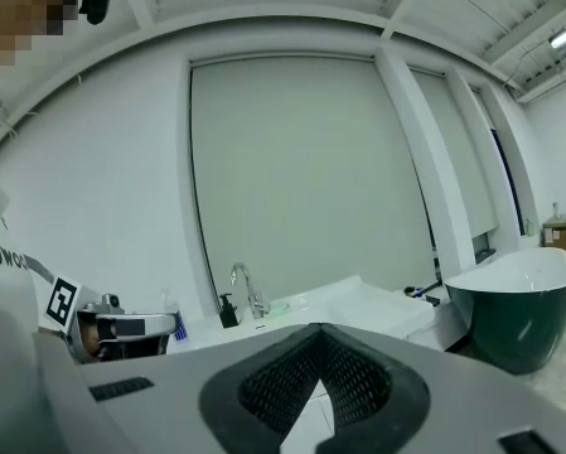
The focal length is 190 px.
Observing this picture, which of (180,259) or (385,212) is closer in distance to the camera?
(180,259)

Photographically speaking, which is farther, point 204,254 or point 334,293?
point 204,254

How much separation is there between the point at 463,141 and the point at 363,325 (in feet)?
6.695

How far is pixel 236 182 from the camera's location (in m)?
1.089

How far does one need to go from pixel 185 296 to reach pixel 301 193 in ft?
2.638

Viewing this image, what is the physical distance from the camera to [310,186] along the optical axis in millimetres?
1113

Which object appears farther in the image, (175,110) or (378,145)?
(378,145)

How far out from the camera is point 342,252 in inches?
42.79

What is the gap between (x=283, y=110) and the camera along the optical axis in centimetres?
116.0

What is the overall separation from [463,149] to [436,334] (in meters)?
1.695

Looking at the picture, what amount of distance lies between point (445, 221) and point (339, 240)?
78.2 cm

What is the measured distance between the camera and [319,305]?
0.773m

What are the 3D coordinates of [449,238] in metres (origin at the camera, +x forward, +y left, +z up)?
(0.990, -1.126, -0.083)

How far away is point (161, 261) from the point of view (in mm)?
845

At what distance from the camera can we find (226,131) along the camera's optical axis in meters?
1.122

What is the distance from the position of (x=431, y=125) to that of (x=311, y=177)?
102.4 centimetres

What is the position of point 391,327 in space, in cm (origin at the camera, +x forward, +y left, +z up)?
(37.6, -25.1, -24.6)

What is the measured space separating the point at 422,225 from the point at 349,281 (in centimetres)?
81.7

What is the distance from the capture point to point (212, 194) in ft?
3.530

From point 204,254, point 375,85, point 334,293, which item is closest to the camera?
point 334,293

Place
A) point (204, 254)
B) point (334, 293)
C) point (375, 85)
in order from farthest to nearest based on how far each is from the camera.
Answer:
point (375, 85) > point (204, 254) > point (334, 293)

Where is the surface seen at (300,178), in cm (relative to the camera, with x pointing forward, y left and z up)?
(111.4, -9.9, 28.9)

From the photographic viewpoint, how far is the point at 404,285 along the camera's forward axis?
1106mm
